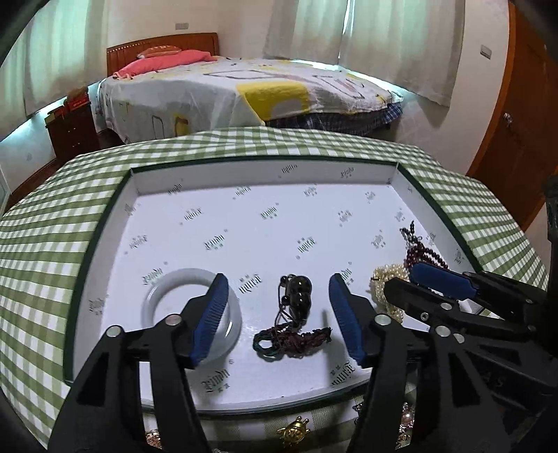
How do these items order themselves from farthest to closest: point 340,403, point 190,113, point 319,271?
point 190,113
point 319,271
point 340,403

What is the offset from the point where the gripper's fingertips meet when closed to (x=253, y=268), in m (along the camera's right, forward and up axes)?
(-0.019, 0.029, 0.002)

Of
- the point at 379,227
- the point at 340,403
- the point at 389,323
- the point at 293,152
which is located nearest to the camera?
the point at 389,323

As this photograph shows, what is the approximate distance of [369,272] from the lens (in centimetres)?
16.6

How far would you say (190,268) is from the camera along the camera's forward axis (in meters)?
0.146

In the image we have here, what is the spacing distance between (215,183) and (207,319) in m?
0.166

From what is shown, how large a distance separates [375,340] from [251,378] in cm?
8.0

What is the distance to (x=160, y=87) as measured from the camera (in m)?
0.497

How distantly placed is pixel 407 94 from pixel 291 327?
1.726 m

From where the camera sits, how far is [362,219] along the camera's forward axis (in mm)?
212

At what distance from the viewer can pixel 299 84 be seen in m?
0.458

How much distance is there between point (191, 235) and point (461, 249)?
10.34 inches

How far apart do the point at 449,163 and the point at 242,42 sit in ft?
7.705

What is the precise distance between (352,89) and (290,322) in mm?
1077

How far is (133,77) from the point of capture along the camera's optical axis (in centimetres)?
101.7

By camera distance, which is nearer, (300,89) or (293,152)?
(293,152)

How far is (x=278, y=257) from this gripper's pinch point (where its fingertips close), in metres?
0.040

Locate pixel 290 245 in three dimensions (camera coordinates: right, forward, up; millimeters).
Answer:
(9, 180, -17)

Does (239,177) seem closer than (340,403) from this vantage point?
No

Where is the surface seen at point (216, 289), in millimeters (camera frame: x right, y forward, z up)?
(-31, 101, -32)

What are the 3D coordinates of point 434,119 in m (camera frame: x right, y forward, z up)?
(1.131, 1.122, 0.771)

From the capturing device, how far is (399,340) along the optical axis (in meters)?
0.061

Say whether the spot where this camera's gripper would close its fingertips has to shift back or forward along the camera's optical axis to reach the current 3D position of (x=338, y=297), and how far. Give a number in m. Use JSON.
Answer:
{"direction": "back", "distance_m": 0.029}

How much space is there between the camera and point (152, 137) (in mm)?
660

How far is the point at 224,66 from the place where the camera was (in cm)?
79.3

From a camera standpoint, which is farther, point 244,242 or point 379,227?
point 379,227

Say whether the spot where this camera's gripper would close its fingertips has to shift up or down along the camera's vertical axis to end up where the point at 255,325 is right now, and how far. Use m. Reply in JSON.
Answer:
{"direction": "down", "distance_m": 0.031}
